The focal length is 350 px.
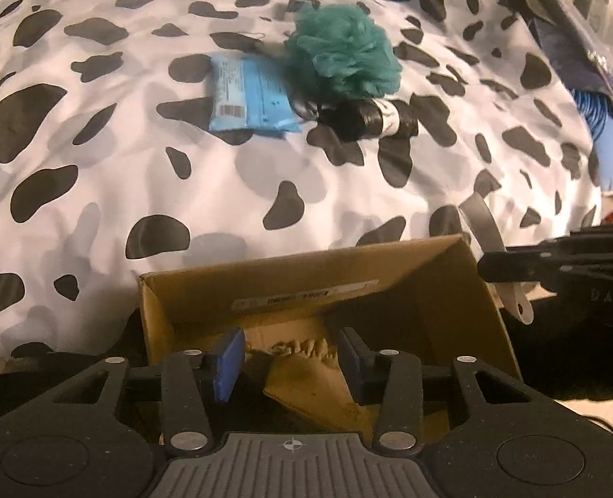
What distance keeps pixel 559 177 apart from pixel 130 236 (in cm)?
58.6

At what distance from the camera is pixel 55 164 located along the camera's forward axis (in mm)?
213

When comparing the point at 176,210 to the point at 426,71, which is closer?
the point at 176,210

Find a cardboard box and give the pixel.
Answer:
(390, 266)

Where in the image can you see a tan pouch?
(314, 385)

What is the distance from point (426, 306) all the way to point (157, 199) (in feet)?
0.86

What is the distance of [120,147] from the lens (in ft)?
0.78

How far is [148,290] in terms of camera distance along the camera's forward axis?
0.662 feet

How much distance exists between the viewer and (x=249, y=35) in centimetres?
39.5

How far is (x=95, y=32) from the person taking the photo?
1.023 feet

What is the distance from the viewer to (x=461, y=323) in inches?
11.62

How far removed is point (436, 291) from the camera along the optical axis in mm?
319

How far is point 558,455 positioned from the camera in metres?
0.05

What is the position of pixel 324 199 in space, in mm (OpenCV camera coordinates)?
(16, -42, 301)

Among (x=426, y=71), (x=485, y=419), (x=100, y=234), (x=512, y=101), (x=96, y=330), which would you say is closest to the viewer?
(x=485, y=419)

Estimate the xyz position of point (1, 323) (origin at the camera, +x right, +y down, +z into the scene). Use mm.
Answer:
(-253, 61, 207)

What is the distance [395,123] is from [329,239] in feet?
0.46

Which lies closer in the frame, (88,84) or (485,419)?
(485,419)

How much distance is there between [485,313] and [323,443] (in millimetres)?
260
